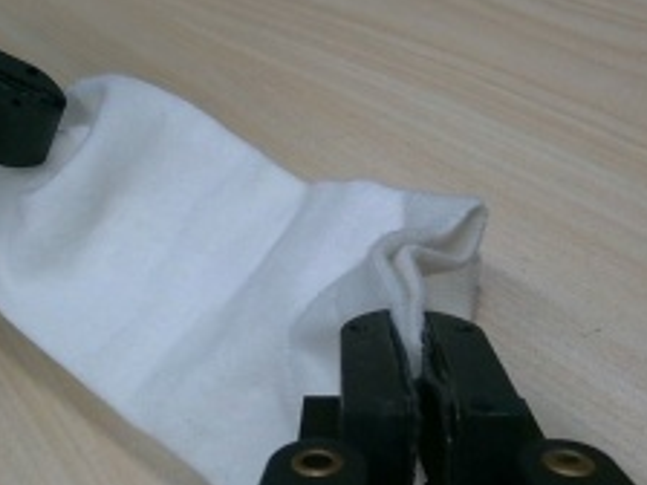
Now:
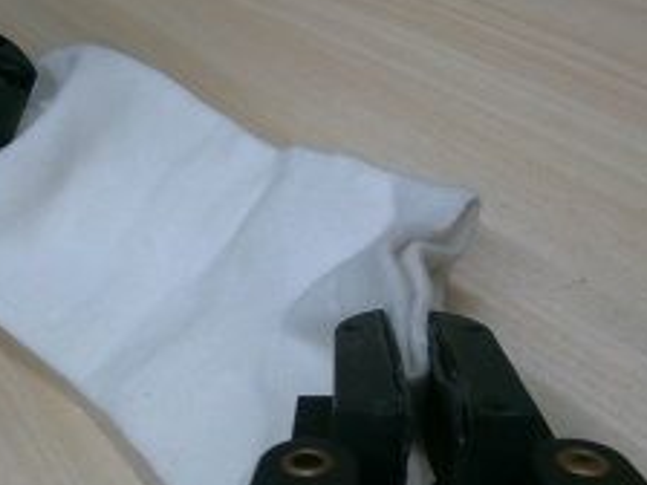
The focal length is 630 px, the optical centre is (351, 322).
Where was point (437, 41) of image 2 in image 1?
[461, 104]
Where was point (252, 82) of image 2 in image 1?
[290, 139]
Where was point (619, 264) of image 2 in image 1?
[632, 314]
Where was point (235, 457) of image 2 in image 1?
out of view
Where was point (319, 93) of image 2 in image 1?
[352, 151]
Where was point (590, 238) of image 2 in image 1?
[605, 290]
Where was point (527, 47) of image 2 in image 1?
[544, 111]
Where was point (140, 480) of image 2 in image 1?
out of view
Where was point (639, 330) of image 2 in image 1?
out of view
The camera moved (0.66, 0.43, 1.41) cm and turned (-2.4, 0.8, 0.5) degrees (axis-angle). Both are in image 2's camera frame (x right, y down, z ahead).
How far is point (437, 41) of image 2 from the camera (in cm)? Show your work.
In image 1: (461, 104)
Lens distortion: small
Without the rotation = (461, 104) rotated by (2.4, -0.8, -0.5) degrees = (452, 74)
Shift in y = 74 - 41 = 33 px
Pixels from centre = 74 - 322 = -248 px
Depth = (focal length * move down - pixels from centre * move ahead) / shift = (630 * 0.43 - (-248) * 1.41) / 33 = (270.9 - (-349.68)) / 33 = 620.58 / 33 = 18.8 cm
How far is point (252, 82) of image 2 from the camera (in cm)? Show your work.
In image 1: (290, 139)
Lens distortion: small
Without the rotation = (290, 139) rotated by (2.4, -0.8, -0.5) degrees = (279, 110)
Shift in y = 110 - 82 = 28 px
Pixels from centre = 110 - 322 = -212 px
Depth = (focal length * move down - pixels from centre * move ahead) / shift = (630 * 0.43 - (-212) * 1.41) / 28 = (270.9 - (-298.92)) / 28 = 569.82 / 28 = 20.4 cm
